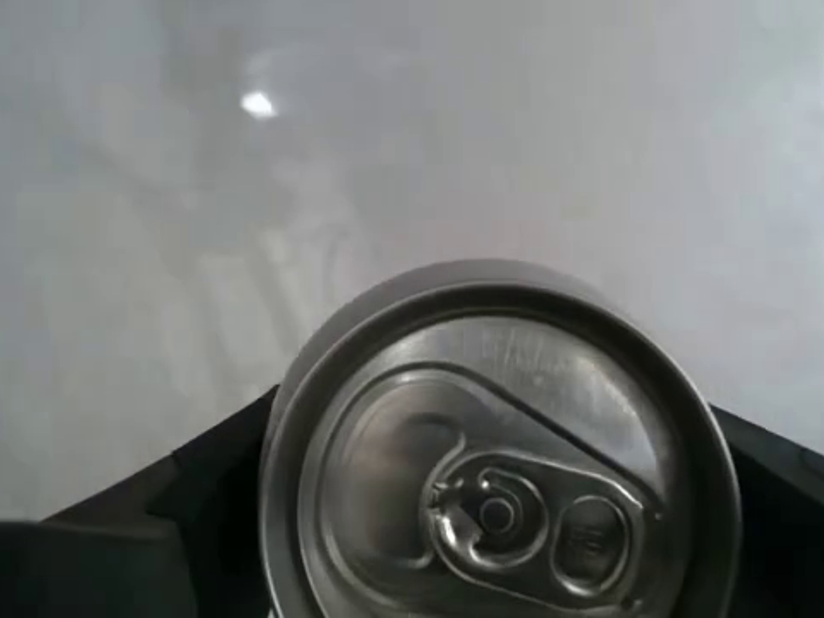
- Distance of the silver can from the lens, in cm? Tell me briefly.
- About 7.8 centimetres from the camera.
